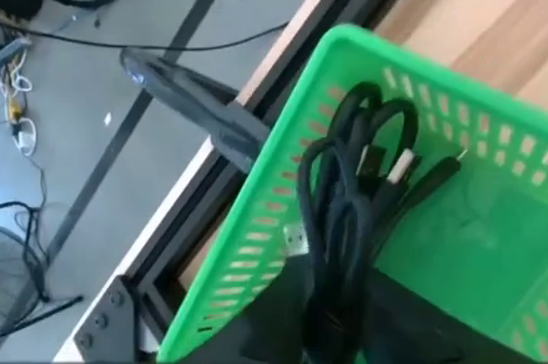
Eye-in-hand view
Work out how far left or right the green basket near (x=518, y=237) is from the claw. Right 75 mm
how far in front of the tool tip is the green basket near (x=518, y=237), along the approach Approx. 46 mm
